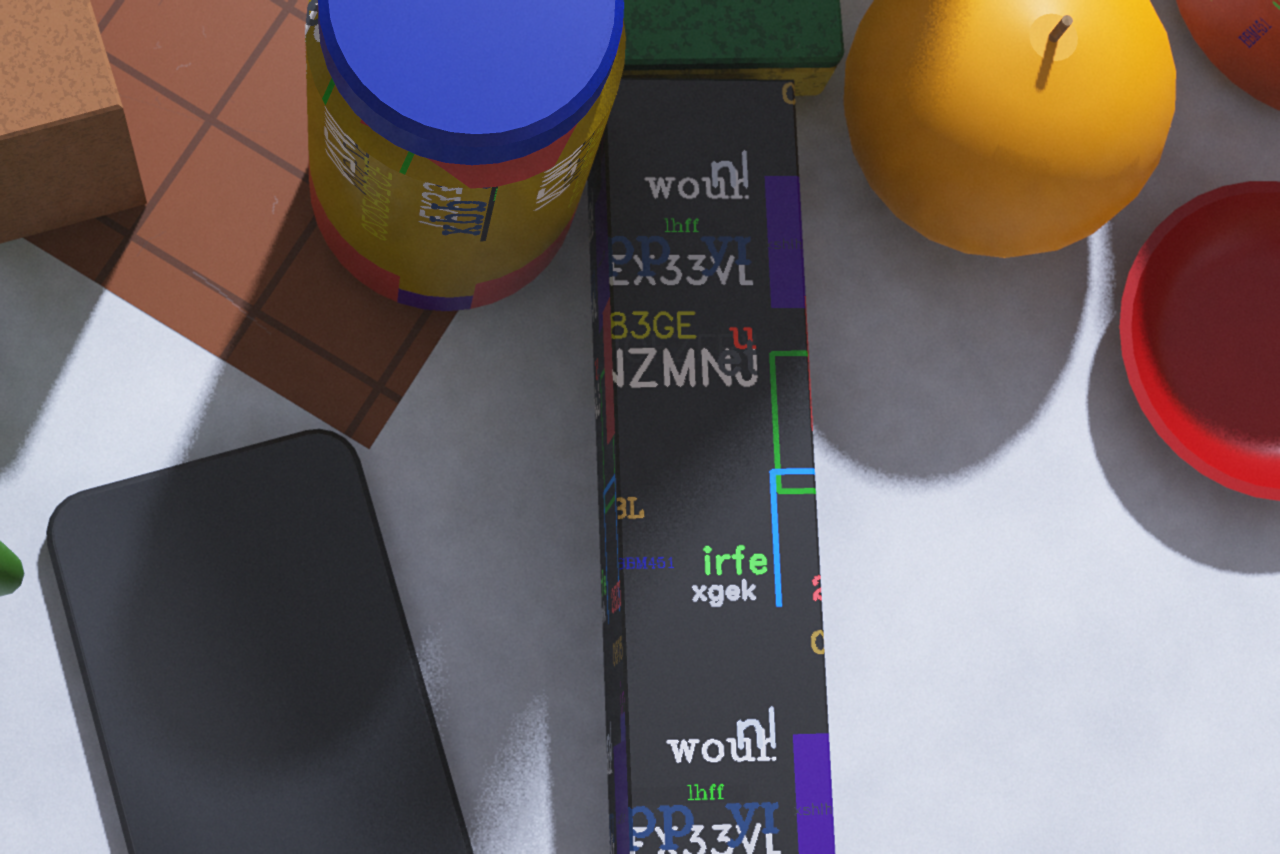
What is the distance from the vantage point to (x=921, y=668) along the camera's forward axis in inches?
22.24

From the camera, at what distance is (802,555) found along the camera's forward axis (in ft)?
1.730

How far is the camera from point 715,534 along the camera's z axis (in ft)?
1.725

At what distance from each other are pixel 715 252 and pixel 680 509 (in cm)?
6.2

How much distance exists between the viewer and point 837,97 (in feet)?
1.946

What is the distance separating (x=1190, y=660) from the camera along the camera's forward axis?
0.574 metres

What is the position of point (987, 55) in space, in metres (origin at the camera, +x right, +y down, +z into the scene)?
(0.079, -0.084, 0.523)

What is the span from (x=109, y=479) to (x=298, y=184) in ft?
0.283

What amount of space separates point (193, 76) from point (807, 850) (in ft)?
0.790

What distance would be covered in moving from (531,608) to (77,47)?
6.60 inches

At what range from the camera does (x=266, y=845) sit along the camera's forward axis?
528 mm

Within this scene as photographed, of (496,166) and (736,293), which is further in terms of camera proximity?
(736,293)

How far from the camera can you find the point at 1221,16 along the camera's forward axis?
586 millimetres

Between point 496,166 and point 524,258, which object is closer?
point 496,166

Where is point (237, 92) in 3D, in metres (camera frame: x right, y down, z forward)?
(-0.100, -0.083, 0.572)

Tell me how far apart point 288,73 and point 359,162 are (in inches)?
4.29

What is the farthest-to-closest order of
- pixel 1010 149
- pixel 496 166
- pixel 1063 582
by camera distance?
pixel 1063 582, pixel 1010 149, pixel 496 166

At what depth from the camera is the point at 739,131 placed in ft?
1.794

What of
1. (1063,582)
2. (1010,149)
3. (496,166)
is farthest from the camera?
(1063,582)

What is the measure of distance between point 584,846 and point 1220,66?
0.259 metres

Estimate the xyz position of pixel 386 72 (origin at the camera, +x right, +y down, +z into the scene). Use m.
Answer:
(-0.049, -0.069, 0.450)

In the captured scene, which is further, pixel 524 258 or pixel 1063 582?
pixel 1063 582

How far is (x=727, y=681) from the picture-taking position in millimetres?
519
